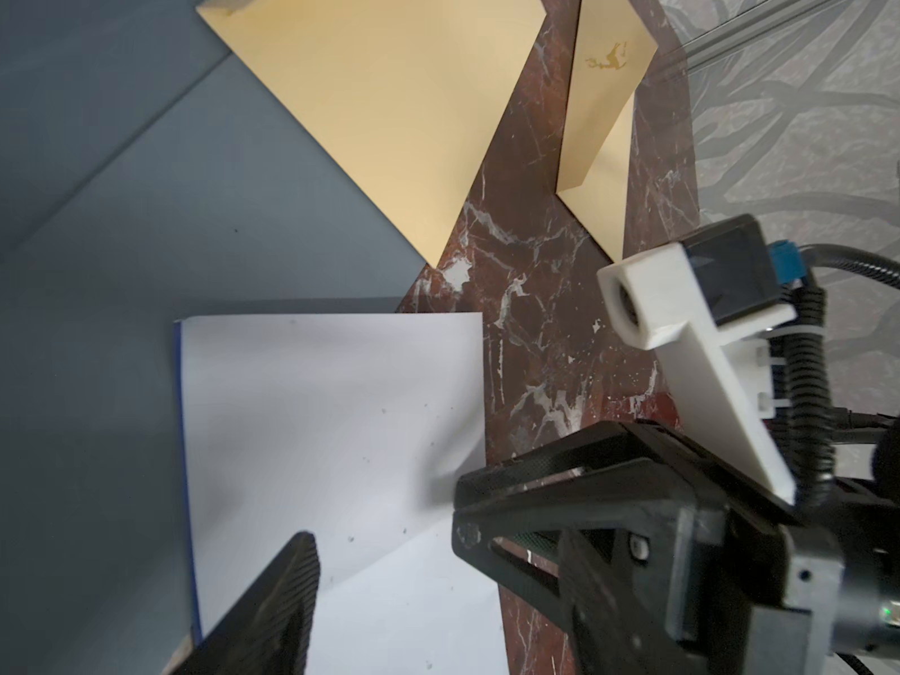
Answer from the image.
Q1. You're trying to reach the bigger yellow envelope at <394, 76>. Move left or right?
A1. From what I can see, left.

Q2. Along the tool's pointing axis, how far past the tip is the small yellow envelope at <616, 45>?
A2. I'd say 283 mm.

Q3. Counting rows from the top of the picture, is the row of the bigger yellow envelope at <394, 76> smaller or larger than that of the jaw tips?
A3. The row number is smaller for the bigger yellow envelope at <394, 76>.

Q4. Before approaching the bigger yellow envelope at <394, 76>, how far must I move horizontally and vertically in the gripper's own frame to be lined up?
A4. Move 19 mm left and 107 mm up.

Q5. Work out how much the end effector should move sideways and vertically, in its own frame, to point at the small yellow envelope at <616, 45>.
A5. Shift 133 mm right and 141 mm up.

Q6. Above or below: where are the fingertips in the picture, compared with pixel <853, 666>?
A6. The fingertips appear above pixel <853, 666> in the picture.

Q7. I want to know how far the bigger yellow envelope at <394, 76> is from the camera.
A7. Roughly 162 mm from the viewpoint.

